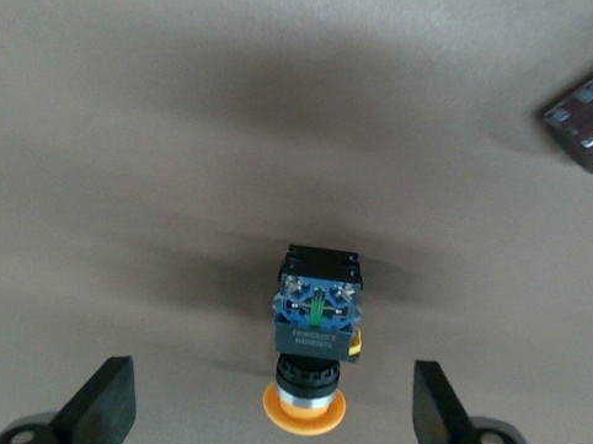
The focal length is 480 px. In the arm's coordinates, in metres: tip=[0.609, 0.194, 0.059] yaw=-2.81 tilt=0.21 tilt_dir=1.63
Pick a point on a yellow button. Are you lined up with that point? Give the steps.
Yellow button: at (313, 338)
Going straight down, the gripper lands at: (287, 311)
Gap right in the picture ≈ 0.011 m
Gap up in the picture ≈ -0.012 m
Picture right, in the arm's axes = (cos(yaw), sin(yaw)) = (cos(-2.81), sin(-2.81)) = (-0.946, -0.326)
Picture up, in the arm's axes = (-sin(yaw), cos(yaw)) = (0.326, -0.946)
Move = gap right × picture right + gap up × picture up = 0.011 × (-0.946, -0.326) + (-0.012) × (0.326, -0.946) = (-0.014, 0.008) m
New position = tip + move = (0.609, 0.194) + (-0.014, 0.008) = (0.595, 0.202) m
Distance to move = √((-0.014)² + 0.008²) = 0.016 m
Lined up (within 0.02 m)? 0.016 < 0.02, so yes
